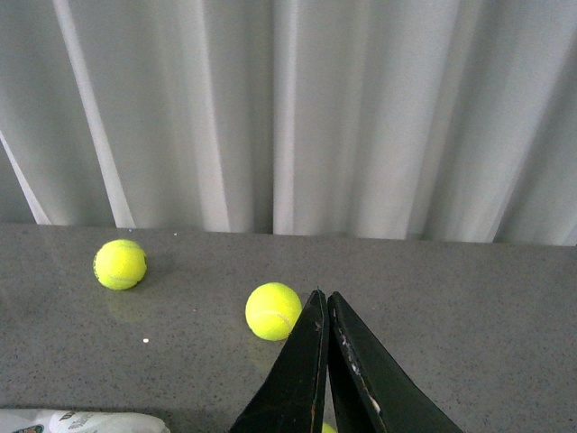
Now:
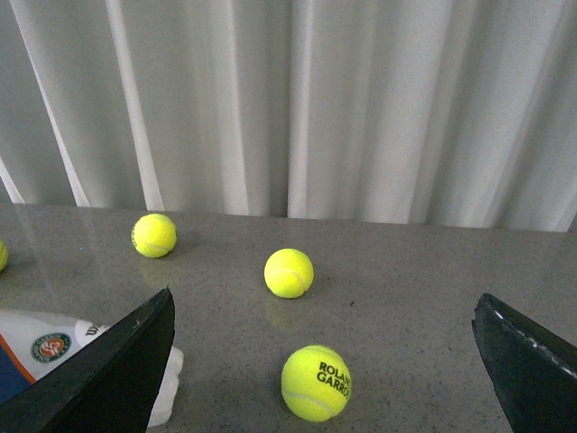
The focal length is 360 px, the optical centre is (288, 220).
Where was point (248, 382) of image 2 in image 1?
out of view
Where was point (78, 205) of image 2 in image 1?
[38, 222]
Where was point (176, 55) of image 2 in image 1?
[139, 55]
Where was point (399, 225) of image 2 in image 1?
[396, 242]
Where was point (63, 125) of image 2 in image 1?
[11, 136]
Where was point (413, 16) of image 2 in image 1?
[414, 10]
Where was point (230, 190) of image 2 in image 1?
[208, 205]
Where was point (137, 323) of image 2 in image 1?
on the gripper
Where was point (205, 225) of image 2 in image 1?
[180, 245]
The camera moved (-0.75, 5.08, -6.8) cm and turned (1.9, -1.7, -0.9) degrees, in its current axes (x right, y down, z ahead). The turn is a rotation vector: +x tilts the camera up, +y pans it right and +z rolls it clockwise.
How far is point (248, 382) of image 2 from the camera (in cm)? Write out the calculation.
Match in image 1: out of view, so can't triangulate
Depth by eye ≈ 38.4 cm
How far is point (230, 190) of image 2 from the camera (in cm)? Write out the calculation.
Match in image 1: (208, 205)
Lens distortion: small
Corrected for the turn = (208, 205) rotated by (-1.9, 1.7, 0.9) degrees = (219, 216)
Disparity in y = 216 - 190 = 26 px
Pixels from centre = 216 - 220 = -4 px
Depth = (focal length · move down - pixels from centre · move ahead) / disparity = (360 · 5.08 - (-4) · (-6.8)) / 26 = (1828.8 - 27.2) / 26 = 1801.6 / 26 = 69.3 cm
